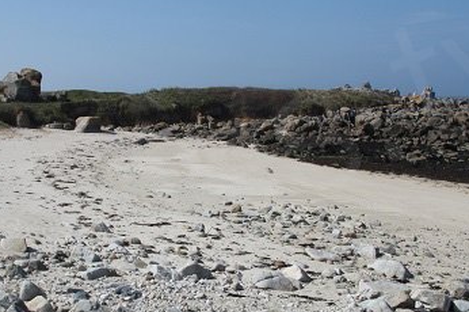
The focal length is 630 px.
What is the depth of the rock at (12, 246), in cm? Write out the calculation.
Edges: (0, 244), (28, 246)
Physical size ≈ 36.1 cm
Apparent size = sqrt((28 - 0)^2 + (246 - 244)^2) = 28 px
Depth = focal length * physical size / apparent size = 630 * 36.1 / 28 = 812.2 cm
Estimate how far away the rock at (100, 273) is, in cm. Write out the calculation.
Edges: (83, 274), (116, 271)
Physical size ≈ 37.4 cm
Apparent size = sqrt((116 - 83)^2 + (274 - 271)^2) = 33 px
Depth = focal length * physical size / apparent size = 630 * 37.4 / 33 = 714.0 cm
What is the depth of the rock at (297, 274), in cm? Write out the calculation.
Edges: (284, 267), (309, 282)
Physical size ≈ 35.4 cm
Apparent size = sqrt((309 - 284)^2 + (282 - 267)^2) = 29 px
Depth = focal length * physical size / apparent size = 630 * 35.4 / 29 = 769.0 cm
